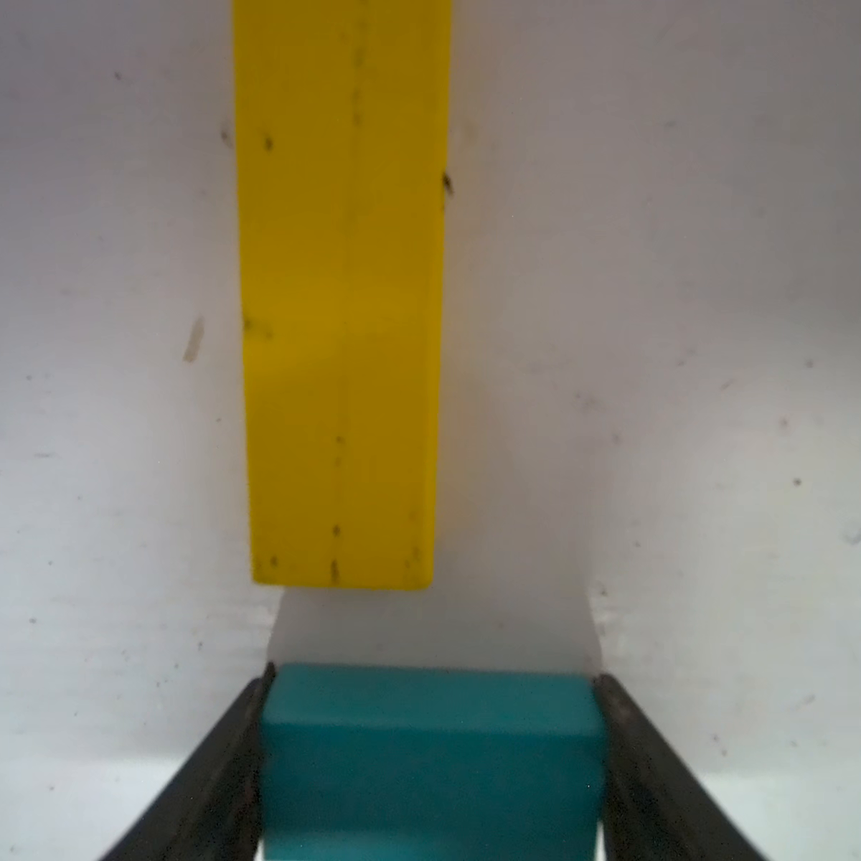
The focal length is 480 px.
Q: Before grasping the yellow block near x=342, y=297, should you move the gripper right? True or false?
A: False.
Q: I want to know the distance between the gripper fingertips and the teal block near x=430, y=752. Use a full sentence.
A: The distance from the fingertips to the teal block near x=430, y=752 is 17 millimeters.
